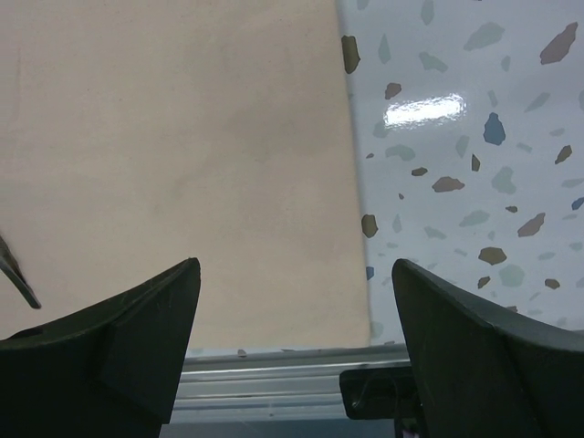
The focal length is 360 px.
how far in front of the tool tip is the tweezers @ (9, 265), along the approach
0.091 metres

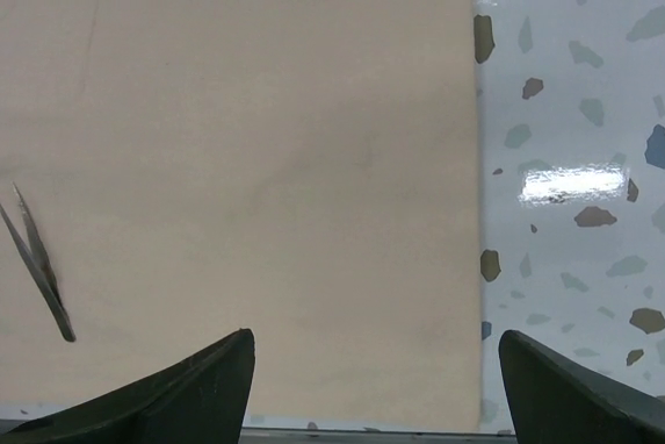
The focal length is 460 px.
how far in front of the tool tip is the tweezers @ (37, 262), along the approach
0.138 metres

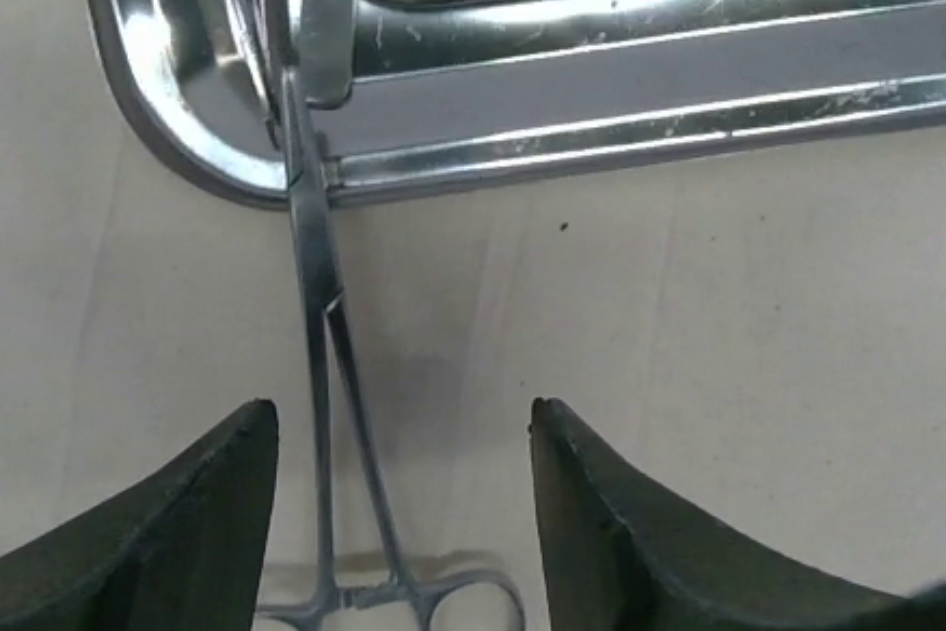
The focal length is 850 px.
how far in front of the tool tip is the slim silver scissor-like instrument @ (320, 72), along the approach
0.055 metres

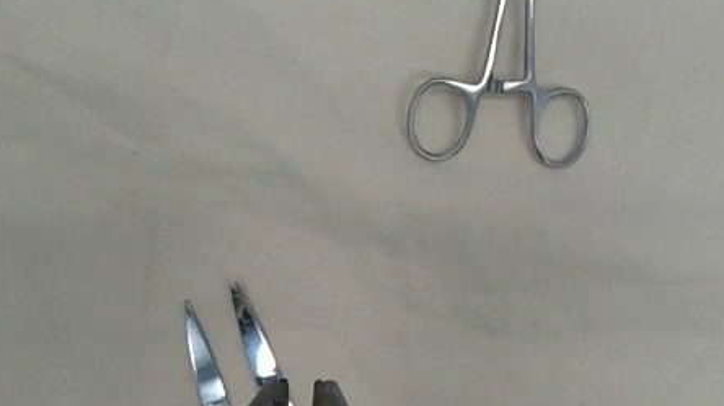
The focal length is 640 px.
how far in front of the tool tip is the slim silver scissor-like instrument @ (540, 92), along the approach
0.127 metres

